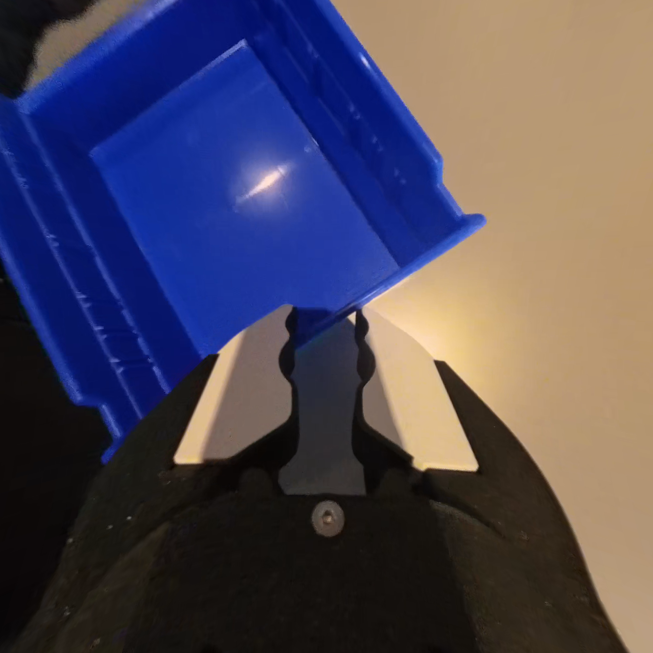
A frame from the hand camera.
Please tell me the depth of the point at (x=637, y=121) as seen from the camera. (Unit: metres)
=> The depth is 0.208 metres.
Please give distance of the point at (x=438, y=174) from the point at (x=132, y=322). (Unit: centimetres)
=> Close to 22.1 centimetres.
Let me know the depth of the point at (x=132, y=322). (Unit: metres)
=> The camera is 0.201 metres from the point at (x=132, y=322).
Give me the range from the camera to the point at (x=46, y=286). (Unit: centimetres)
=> I'd say 16.3 centimetres.
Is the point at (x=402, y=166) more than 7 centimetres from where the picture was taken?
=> yes
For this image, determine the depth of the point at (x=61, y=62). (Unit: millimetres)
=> 277 millimetres or so.
